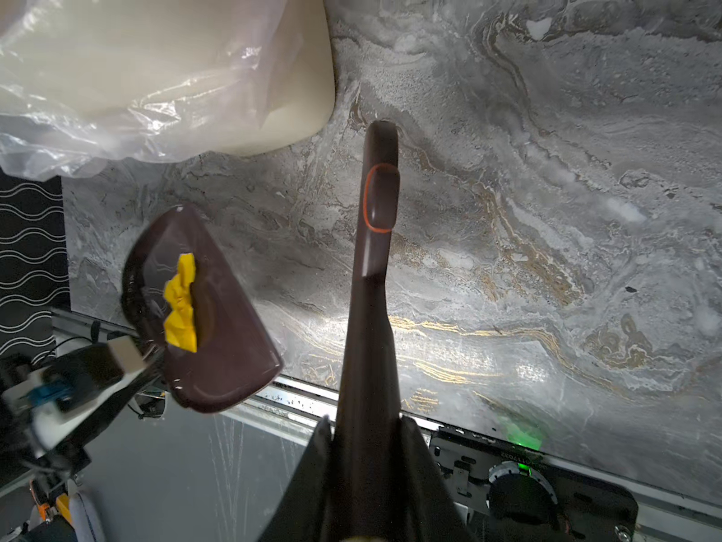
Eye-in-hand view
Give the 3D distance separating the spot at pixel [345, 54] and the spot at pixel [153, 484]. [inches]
Roughly 30.1 inches.

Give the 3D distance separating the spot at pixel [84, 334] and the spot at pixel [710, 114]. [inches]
Roughly 37.8 inches.

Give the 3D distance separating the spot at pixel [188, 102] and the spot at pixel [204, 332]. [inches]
Roughly 7.0 inches.

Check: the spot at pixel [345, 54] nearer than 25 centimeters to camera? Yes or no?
No

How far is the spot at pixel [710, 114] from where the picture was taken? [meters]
It's 0.243 meters away.

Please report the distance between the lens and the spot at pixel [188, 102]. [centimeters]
Estimated at 20.8 centimeters.

